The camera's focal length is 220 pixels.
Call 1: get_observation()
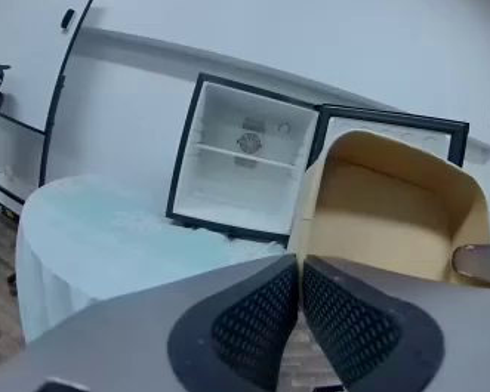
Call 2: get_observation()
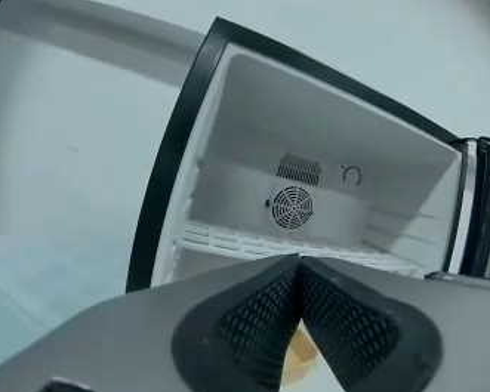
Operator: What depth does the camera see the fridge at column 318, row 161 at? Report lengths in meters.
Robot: 0.421m
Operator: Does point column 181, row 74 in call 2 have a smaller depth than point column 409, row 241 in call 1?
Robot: no
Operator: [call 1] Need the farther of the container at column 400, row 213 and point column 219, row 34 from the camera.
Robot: point column 219, row 34
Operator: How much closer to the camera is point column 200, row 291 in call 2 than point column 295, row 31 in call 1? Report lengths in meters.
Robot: 0.904m
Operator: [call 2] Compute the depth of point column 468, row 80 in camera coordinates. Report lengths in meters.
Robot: 0.750m
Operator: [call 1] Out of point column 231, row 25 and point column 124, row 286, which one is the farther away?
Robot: point column 231, row 25
